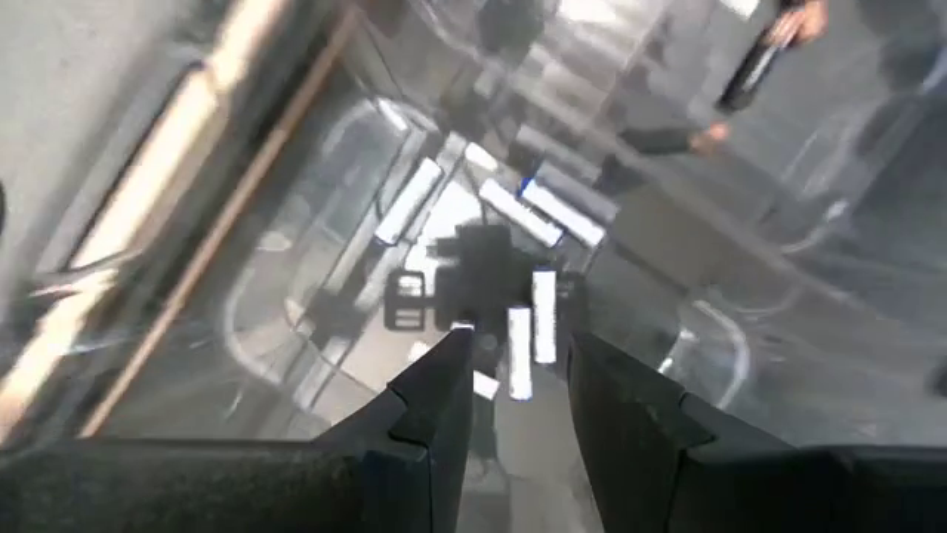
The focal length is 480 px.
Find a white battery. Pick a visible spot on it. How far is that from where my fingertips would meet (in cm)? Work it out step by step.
Where the fingertips would meet: pixel (522, 355), depth ≈ 11.0 cm
White battery: pixel (518, 313), depth ≈ 21.1 cm
Ahead = object depth − fingertip depth = 21.1 − 11.0 = 10.1 cm
Right of the fingertips ≈ 0.8 cm
Down from the fingertips ≈ -0.1 cm
Distance = √(ahead² + right² + down²) = √(10.1² + 0.8² + (-0.1)²) = 10.1 cm
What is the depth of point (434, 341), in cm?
21.8
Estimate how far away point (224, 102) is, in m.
0.197
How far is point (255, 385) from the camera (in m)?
0.221
